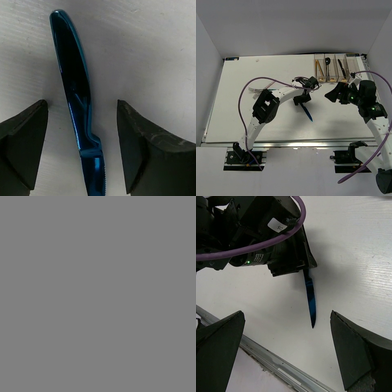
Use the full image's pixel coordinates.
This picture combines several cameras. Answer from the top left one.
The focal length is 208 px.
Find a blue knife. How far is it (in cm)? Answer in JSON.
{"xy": [72, 70], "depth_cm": 13.1}
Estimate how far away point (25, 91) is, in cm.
14.3
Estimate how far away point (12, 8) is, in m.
0.115
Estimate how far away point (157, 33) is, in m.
0.121
